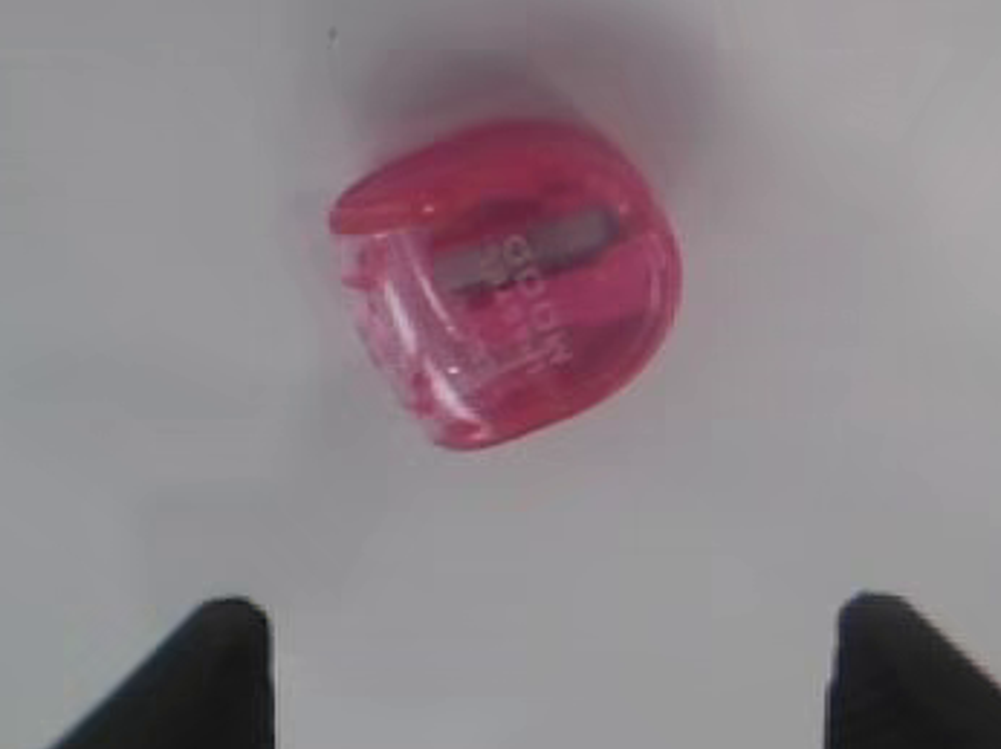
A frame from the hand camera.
A grasp on the pink pencil sharpener near (510, 258) requires a jaw opening of about 3.9 cm.
The pink pencil sharpener near (510, 258) sits 16.9 cm from the camera.
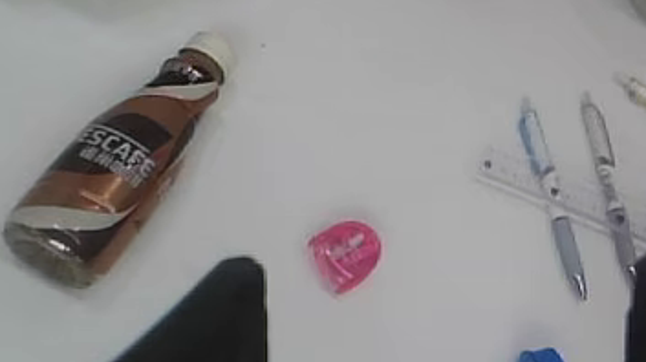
A grasp on the coffee bottle near (99, 191) requires a jaw opening of about 5.4 cm.
The coffee bottle near (99, 191) sits 46.5 cm from the camera.
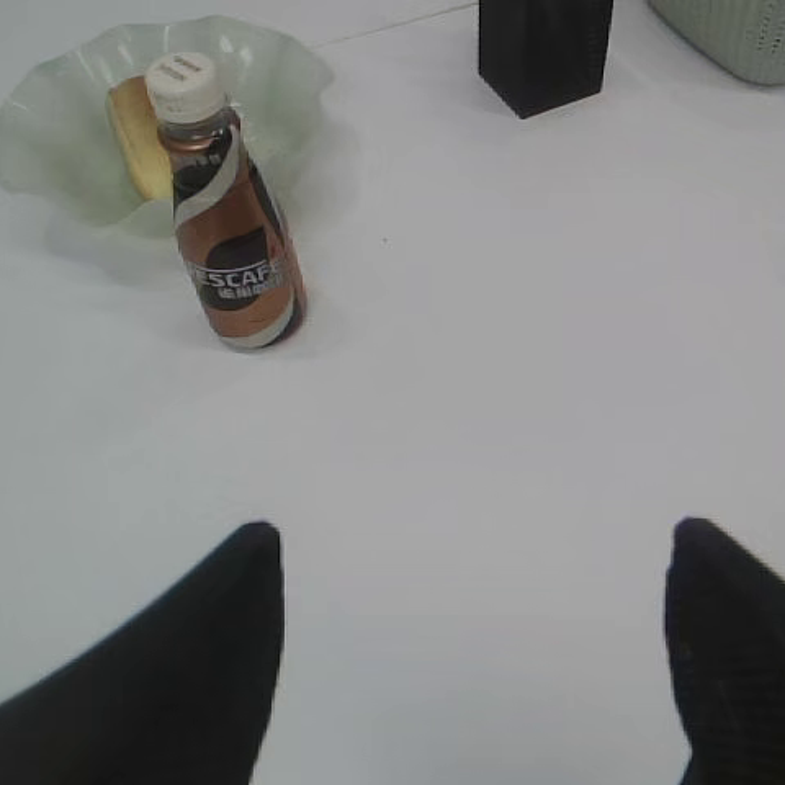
The basket near (772, 41) sits 57.1 cm from the camera.
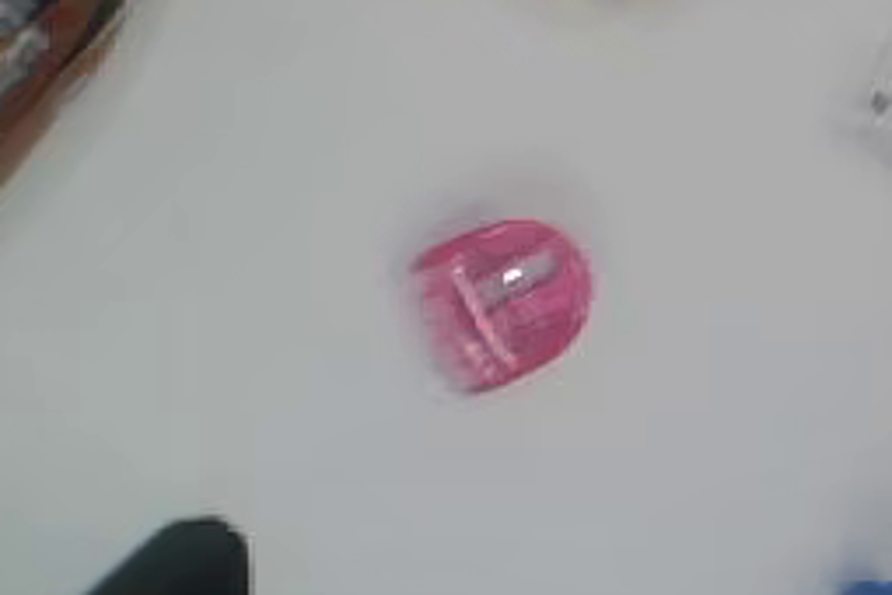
The pink pencil sharpener near (501, 288) sits 40.6 cm from the camera.
